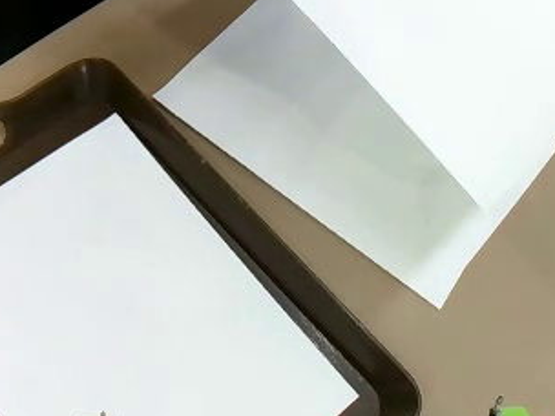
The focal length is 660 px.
### I'm trying to tell which is farther from the camera, the surface at (214, 93) or the surface at (187, 411).
the surface at (214, 93)

### Check the photo: how much farther is the surface at (221, 148) than the surface at (13, 285)? In mm, please.
85mm

### how far the surface at (13, 285) from the surface at (187, 411)
In mm, please.
156mm

### What's the depth of the surface at (366, 163) in this frame? In mm, please.
559mm

### Distance of the surface at (221, 148) relative to the surface at (198, 362)? In mm, please.
178mm

### If you measured straight from the surface at (223, 269) to the surface at (366, 163) with a ruler, what would you get? In mm, please.
159mm

